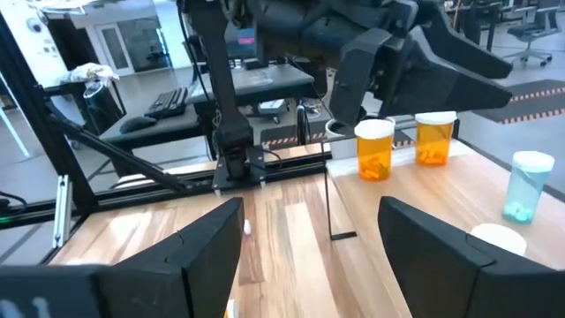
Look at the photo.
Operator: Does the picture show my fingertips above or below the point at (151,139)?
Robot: Below.
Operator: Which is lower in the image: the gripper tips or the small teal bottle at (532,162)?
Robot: The gripper tips.
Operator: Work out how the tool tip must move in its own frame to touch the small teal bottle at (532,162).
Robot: 196mm right, 30mm down, 126mm forward.
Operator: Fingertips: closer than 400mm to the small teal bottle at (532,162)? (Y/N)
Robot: Y.
